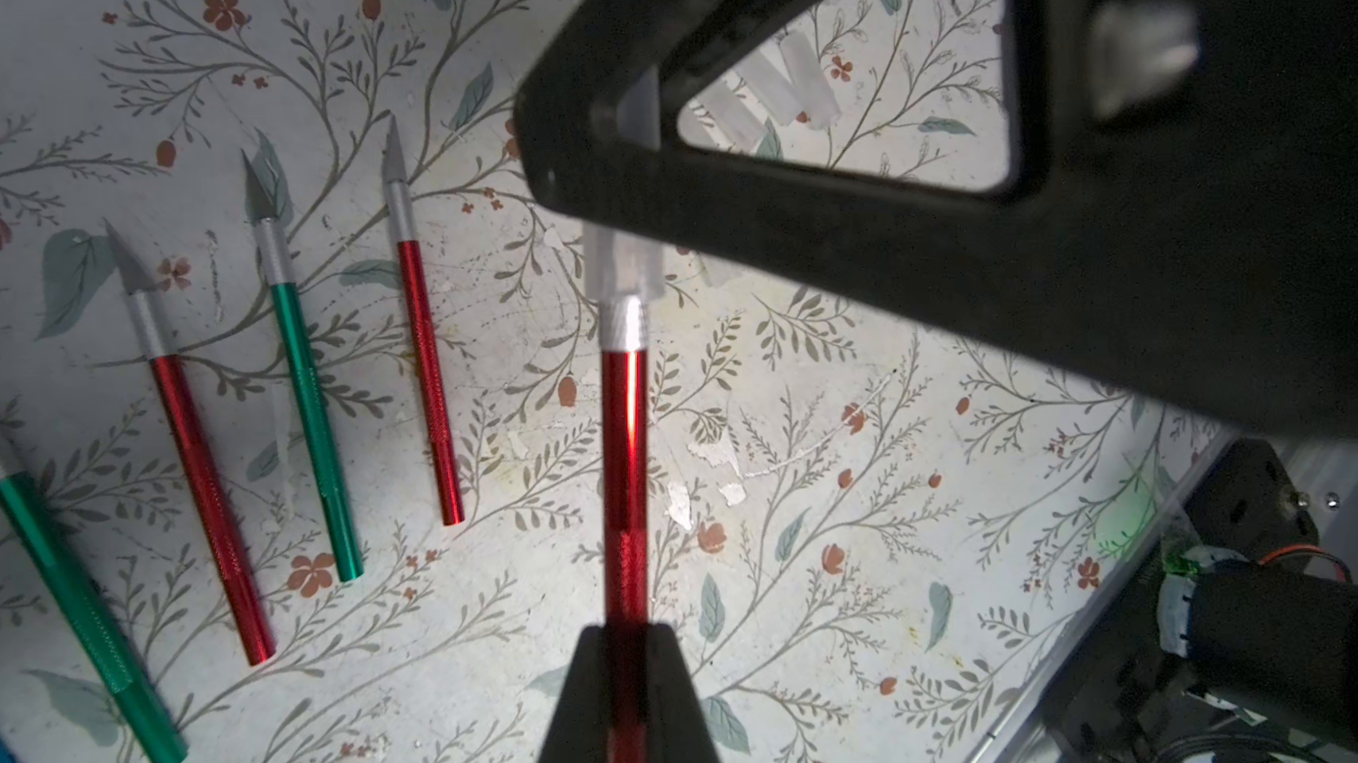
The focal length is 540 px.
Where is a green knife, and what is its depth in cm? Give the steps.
Pixel: (265, 178)
Endpoints: (257, 156), (345, 581)
Size in the image = √((345 - 257)² + (581 - 156)²) = 434 px
Physical size ≈ 13.7 cm
Distance from the camera = focal length × physical size / size in the image = 540 × 13.7 / 434 = 17.0 cm
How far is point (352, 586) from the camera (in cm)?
18.0
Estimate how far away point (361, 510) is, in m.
0.183
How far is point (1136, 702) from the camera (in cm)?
25.2
